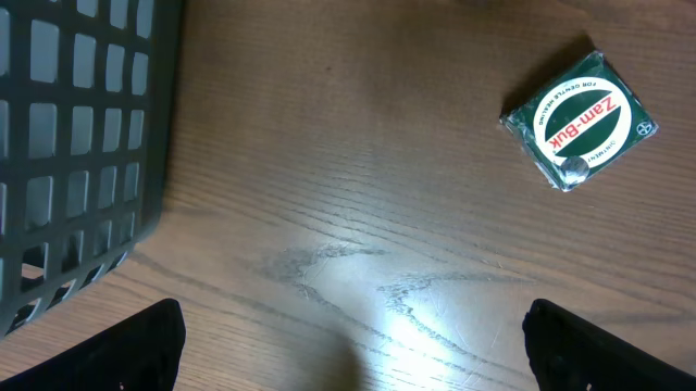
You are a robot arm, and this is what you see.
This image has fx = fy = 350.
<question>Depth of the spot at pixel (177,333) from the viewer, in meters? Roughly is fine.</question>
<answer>Looks like 0.09 m.</answer>
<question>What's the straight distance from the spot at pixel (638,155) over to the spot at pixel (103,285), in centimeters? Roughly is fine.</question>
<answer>About 45 cm apart.</answer>
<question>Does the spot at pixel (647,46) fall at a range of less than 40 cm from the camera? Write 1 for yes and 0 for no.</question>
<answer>1</answer>
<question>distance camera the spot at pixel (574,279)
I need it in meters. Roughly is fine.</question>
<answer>It's roughly 0.25 m from the lens.</answer>
